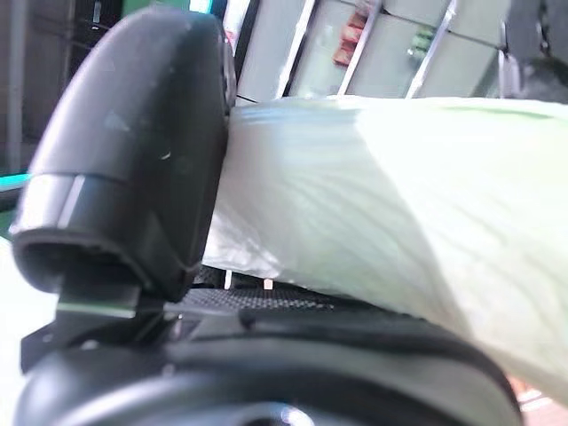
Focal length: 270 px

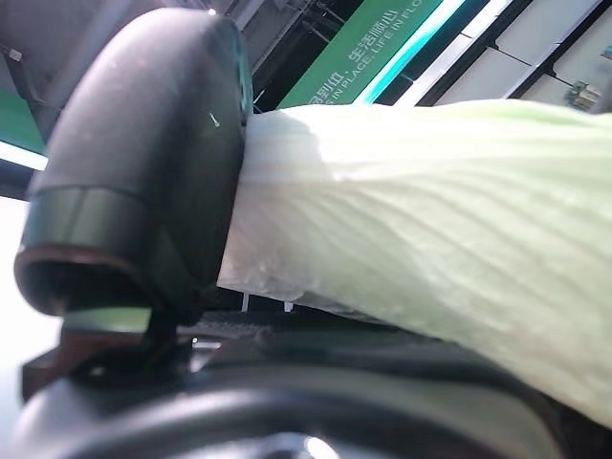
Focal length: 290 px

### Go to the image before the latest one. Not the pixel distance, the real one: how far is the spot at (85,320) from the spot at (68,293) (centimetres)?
Close to 0.7 centimeters.

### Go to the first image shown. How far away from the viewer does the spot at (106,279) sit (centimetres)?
5.3 centimeters, roughly.

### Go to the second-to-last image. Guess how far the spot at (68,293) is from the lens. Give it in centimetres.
Depth: 5.3 centimeters.

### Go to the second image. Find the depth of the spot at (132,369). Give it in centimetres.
I'd estimate 5.1 centimeters.

